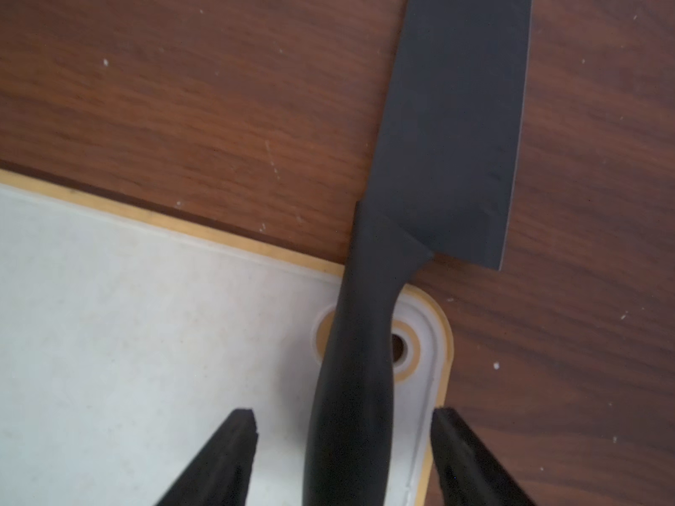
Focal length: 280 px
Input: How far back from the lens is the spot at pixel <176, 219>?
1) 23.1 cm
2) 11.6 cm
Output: 2
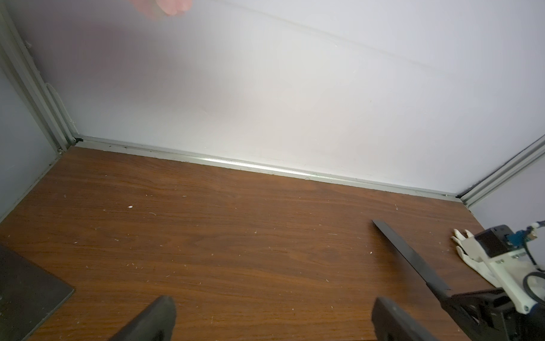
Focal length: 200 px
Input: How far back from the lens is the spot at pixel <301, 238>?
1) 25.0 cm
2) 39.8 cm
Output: 2
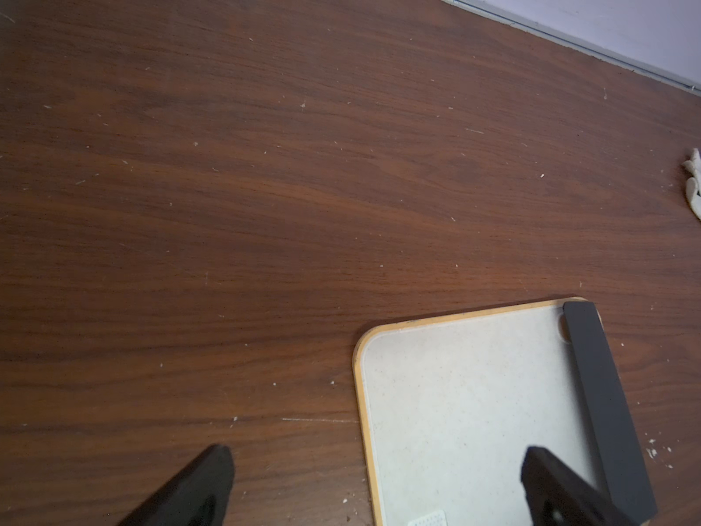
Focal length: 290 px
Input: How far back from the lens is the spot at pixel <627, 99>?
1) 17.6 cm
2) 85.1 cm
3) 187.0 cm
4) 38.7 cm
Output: 4
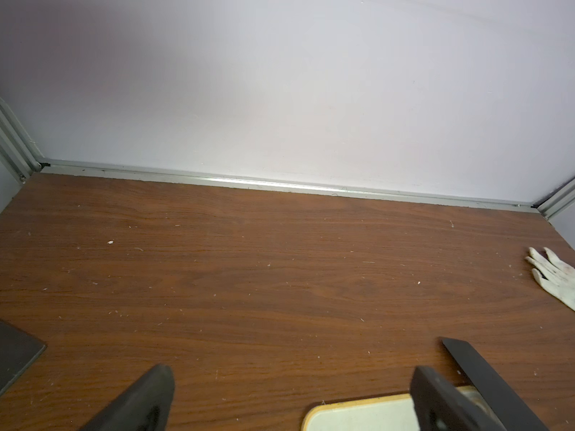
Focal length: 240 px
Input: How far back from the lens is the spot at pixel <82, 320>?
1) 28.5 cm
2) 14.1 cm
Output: 1
